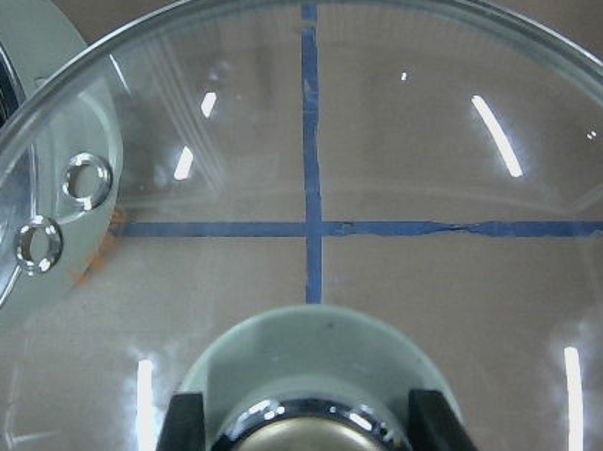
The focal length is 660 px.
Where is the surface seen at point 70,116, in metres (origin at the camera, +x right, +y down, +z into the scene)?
(-0.072, -0.034, 0.202)

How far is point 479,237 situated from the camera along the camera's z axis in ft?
1.39

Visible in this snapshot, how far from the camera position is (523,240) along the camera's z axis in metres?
0.42

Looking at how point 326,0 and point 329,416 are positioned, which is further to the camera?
point 326,0

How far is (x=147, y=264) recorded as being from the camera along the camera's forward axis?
0.45 m

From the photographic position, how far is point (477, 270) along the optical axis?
427 mm

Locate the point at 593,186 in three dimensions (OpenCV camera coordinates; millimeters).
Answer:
(175, -24, 406)

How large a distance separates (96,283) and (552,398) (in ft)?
1.01

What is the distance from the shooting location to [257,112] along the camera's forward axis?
0.41 m

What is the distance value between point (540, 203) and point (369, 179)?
0.10 meters

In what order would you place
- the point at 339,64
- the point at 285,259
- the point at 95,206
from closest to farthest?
the point at 95,206 → the point at 339,64 → the point at 285,259

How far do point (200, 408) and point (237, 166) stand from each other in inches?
11.35

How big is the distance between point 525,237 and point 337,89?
14.9 centimetres

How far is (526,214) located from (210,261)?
203mm

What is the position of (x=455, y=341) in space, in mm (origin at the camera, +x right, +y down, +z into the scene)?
(98, 75, 437)

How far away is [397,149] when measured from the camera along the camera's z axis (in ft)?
1.37

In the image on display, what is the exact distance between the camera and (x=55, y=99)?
0.642ft

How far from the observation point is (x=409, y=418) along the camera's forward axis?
0.508ft

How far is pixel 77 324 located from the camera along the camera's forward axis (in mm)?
424

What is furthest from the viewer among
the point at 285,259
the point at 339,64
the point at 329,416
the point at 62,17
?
the point at 285,259

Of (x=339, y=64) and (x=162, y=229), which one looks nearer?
(x=339, y=64)

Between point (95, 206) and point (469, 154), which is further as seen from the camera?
point (469, 154)

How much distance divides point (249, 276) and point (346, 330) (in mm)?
284
